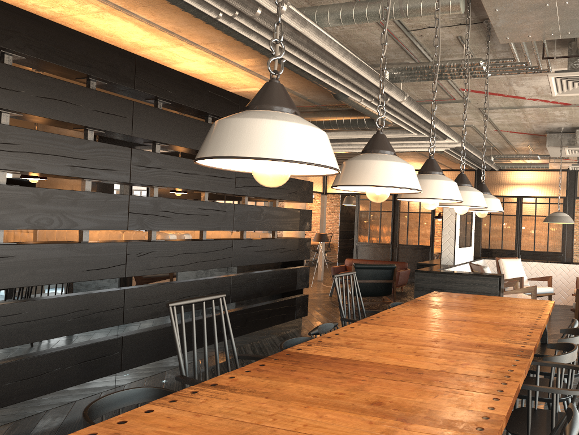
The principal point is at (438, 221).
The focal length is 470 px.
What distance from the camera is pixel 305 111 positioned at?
6821 mm

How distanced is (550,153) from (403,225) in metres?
4.67

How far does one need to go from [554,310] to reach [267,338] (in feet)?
16.5

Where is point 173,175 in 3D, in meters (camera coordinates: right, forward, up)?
(-2.41, 4.27, 0.43)

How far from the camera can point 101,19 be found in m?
4.07

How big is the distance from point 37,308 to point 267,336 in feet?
8.82

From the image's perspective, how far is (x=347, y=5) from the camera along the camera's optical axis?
10.7 feet

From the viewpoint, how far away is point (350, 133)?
6.98 m

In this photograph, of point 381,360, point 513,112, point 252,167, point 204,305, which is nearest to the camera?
point 252,167

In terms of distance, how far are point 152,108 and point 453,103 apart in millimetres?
3596

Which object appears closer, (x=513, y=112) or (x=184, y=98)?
(x=184, y=98)

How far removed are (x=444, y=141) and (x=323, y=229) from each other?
5475 mm

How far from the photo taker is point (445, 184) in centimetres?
239

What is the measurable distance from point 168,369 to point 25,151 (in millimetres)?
2215

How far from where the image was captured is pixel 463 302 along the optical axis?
13.1 feet

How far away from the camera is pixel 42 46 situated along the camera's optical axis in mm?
3211

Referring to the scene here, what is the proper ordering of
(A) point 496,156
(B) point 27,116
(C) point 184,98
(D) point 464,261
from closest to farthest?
(B) point 27,116 → (C) point 184,98 → (D) point 464,261 → (A) point 496,156

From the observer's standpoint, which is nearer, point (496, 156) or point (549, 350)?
point (549, 350)

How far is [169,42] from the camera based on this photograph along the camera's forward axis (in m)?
4.54

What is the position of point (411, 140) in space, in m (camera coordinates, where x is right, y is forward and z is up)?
(-0.42, 7.10, 1.23)

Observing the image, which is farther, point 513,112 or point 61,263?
point 513,112

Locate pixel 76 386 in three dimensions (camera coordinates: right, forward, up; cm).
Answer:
(-274, 356, -124)

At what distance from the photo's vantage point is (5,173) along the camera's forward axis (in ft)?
10.3
